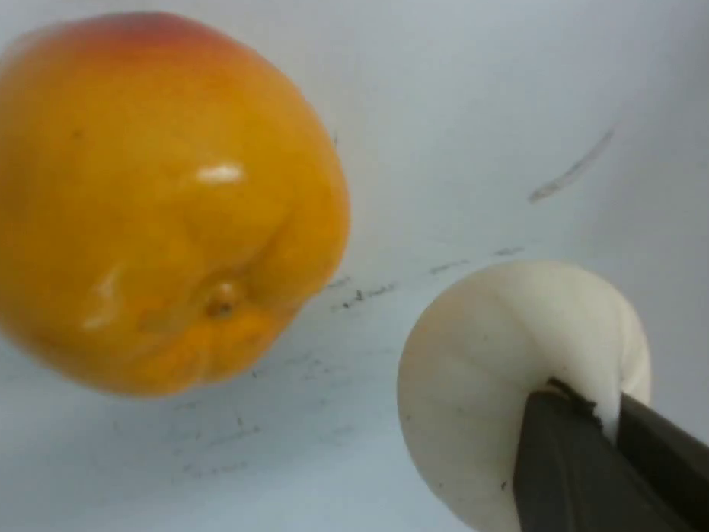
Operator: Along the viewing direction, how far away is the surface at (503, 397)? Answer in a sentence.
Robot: The surface at (503, 397) sits about 0.125 m away.
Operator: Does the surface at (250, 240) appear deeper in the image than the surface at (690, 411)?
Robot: Nope.
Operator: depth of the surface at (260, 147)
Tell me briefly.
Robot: Looks like 0.122 m.
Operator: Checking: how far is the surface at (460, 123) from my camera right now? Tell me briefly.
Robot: 0.176 m from the camera.
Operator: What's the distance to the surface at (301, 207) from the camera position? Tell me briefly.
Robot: Depth: 0.131 m.
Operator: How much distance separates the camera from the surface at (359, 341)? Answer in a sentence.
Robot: That's 0.194 m.
